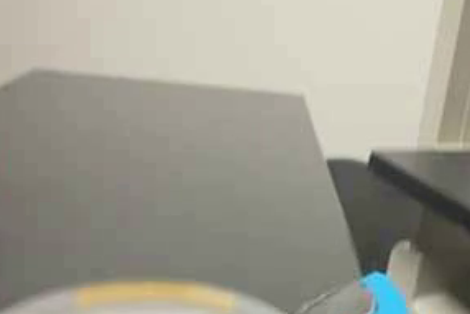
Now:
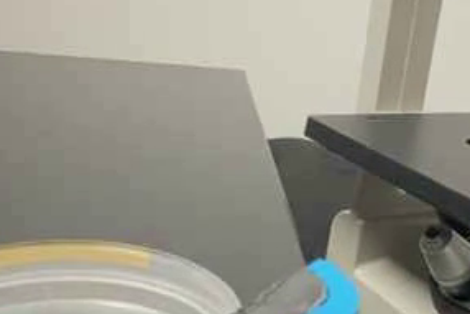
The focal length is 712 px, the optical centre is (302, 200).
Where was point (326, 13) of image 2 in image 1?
[383, 37]
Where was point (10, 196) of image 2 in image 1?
[90, 226]
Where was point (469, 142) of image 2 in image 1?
out of view
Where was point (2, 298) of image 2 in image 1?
out of view
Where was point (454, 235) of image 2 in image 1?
out of view
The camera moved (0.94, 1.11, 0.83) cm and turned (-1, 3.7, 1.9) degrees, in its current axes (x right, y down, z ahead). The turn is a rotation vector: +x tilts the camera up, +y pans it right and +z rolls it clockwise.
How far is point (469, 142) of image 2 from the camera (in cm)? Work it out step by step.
Same point in image 1: out of view, so can't triangulate
Depth by eye: about 38.8 cm
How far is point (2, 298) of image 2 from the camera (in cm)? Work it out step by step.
Same point in image 1: out of view, so can't triangulate
Depth by eye: about 20.2 cm
